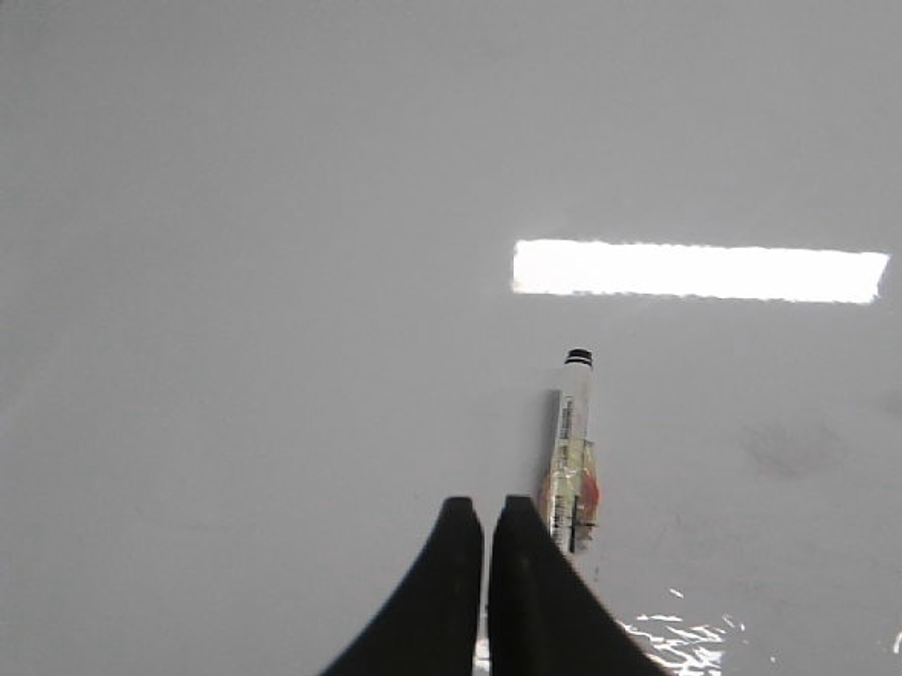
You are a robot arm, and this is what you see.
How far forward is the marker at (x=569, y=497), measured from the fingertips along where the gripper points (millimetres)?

225 mm

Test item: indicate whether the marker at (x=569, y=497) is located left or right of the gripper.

right

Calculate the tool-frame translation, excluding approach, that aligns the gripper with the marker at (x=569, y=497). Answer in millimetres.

right: 43 mm and down: 135 mm

